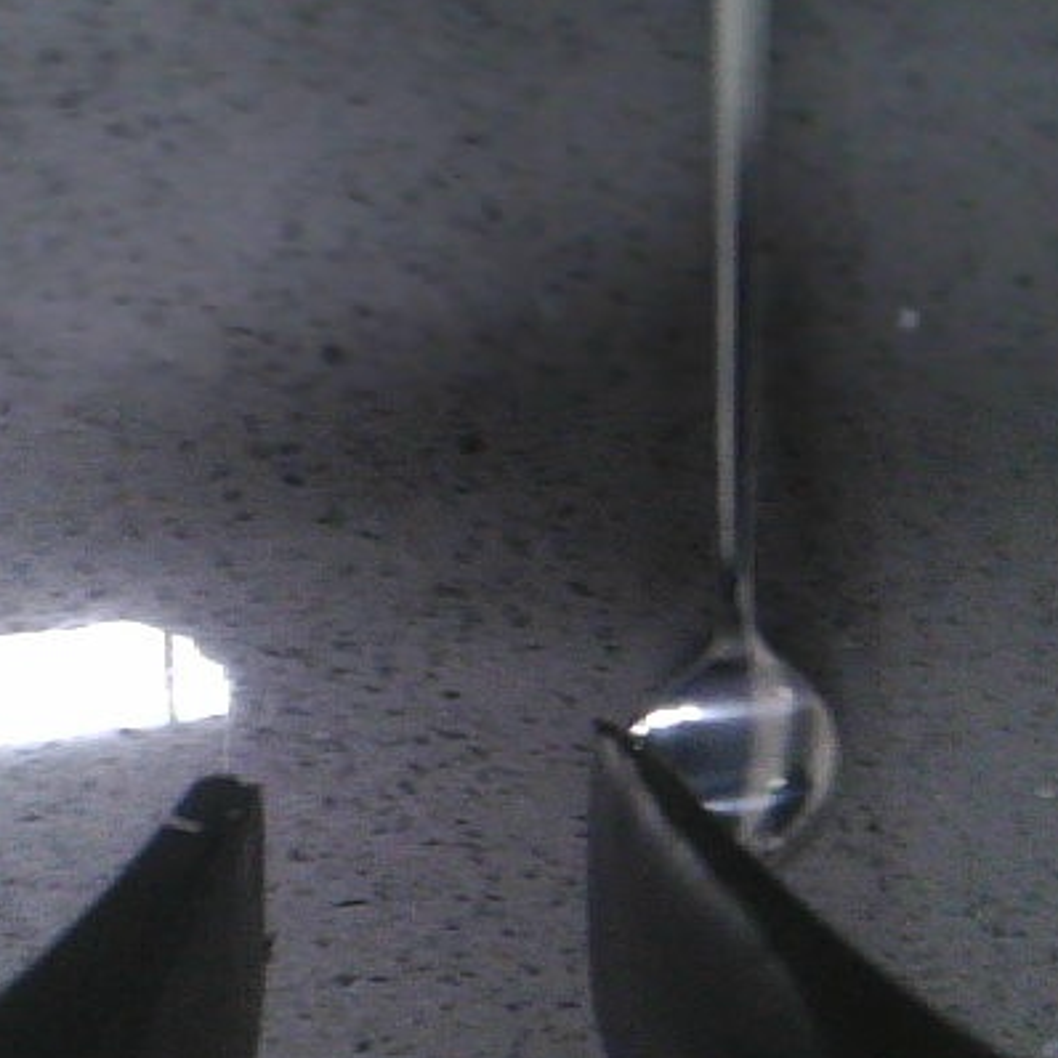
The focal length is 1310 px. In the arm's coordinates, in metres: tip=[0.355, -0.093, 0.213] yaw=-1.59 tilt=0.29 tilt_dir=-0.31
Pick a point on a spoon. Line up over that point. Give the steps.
Spoon: at (745, 727)
Going straight down, the gripper lands at: (383, 655)
Offset right in the picture ≈ 0.061 m
Offset up in the picture ≈ -0.015 m
Picture right, in the arm's axes = (cos(yaw), sin(yaw)) = (cos(-1.59), sin(-1.59)) = (-0.019, -1.000)
Picture up, in the arm's axes = (-sin(yaw), cos(yaw)) = (1.000, -0.019)
Move = offset right * picture right + offset up * picture up = 0.061 * (-0.019, -1.000) + (-0.015) * (1.000, -0.019) = (-0.016, -0.061) m
Target = tip + move = (0.355, -0.093) + (-0.016, -0.061) = (0.339, -0.154) m
Distance to move = sqrt((-0.016)^2 + (-0.061)^2) = 0.063 m
Lined up before moving (within 0.02 m)? 0.063 >= 0.02, so no
